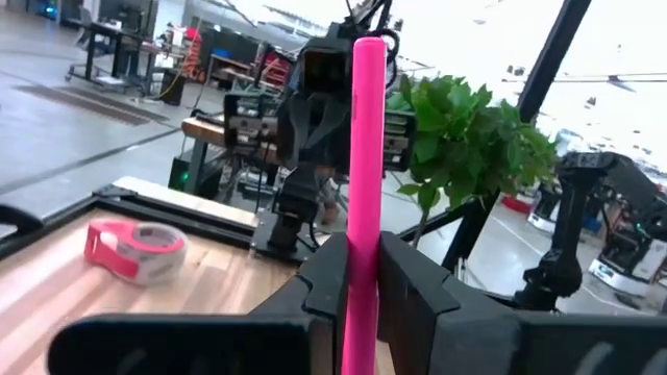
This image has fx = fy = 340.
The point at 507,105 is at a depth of 0.44 m.
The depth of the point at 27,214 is 0.50 m.
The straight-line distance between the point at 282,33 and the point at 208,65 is 1.26 m.
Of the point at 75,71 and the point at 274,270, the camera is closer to the point at 274,270.
